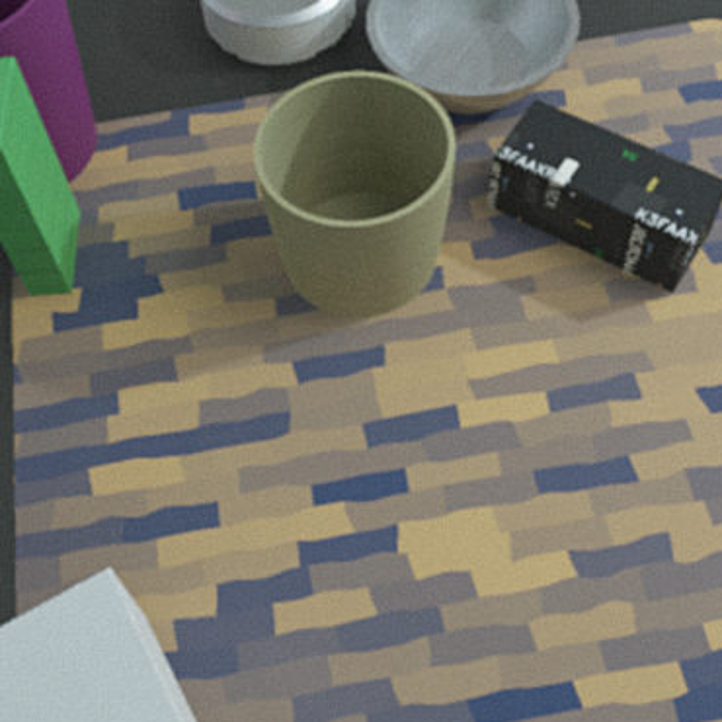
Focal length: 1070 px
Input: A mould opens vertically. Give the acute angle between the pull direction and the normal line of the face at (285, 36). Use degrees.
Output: 89
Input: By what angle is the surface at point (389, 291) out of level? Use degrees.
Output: 84
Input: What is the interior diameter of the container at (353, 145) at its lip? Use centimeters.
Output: 8.0
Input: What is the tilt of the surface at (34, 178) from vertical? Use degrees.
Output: 0
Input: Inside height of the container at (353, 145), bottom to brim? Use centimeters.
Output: 7.5
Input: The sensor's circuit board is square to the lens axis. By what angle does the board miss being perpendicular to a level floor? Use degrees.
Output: 61
